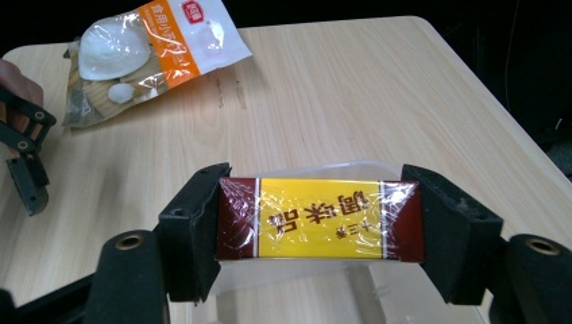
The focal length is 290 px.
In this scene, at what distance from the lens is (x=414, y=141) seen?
317mm

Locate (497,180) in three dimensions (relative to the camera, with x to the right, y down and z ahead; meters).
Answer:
(0.214, 0.017, 0.292)

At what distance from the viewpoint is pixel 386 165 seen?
0.188 m

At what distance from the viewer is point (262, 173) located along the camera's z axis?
286mm

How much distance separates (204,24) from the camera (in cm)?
34.3

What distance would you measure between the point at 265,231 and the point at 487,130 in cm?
35.0

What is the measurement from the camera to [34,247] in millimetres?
238

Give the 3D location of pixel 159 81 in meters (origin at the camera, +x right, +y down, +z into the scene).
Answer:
(-0.134, -0.088, 0.314)

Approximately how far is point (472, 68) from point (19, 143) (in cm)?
137.1

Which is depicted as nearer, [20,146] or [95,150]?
[20,146]

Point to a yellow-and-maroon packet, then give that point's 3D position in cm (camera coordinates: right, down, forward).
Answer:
(320, 220), at (1.0, 1.6, 8.1)

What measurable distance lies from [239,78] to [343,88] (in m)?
0.128

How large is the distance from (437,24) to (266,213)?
1331 millimetres

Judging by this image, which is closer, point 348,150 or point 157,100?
point 348,150

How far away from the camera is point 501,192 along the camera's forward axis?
0.284 metres

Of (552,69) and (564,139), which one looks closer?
(552,69)

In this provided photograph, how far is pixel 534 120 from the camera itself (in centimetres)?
106.2

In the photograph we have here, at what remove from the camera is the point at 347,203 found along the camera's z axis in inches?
3.24
